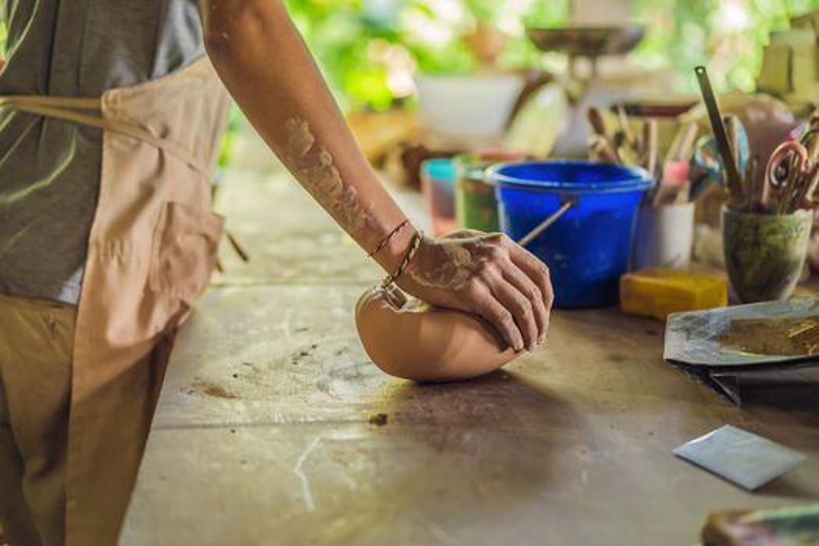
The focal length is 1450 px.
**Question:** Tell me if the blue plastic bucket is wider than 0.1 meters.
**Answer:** yes

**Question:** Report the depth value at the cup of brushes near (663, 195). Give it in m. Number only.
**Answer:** 2.00

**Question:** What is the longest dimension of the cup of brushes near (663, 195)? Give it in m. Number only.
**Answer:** 0.23

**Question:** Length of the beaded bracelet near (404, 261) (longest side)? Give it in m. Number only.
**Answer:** 0.07

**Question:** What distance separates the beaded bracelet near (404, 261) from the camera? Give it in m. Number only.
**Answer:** 1.63

